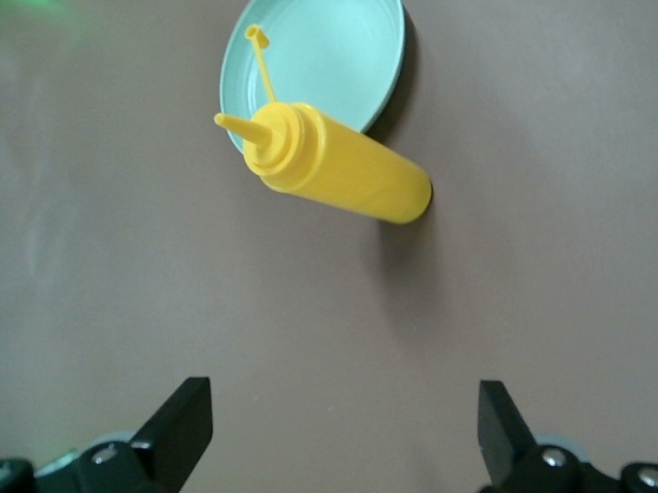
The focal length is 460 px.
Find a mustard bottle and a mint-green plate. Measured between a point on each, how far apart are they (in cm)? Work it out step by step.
Mustard bottle: at (307, 157), depth: about 21.7 cm
Mint-green plate: at (327, 11), depth: about 41.1 cm
Offset in the image plane: about 16.2 cm
Depth offset = 41.1 - 21.7 = 19.4 cm
Distance = sqrt(offset in the image plane^2 + depth offset^2) = sqrt(16.2^2 + 19.4^2) = 25.3 cm
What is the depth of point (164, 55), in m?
0.54
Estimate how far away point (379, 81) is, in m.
0.36
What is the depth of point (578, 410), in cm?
26.9
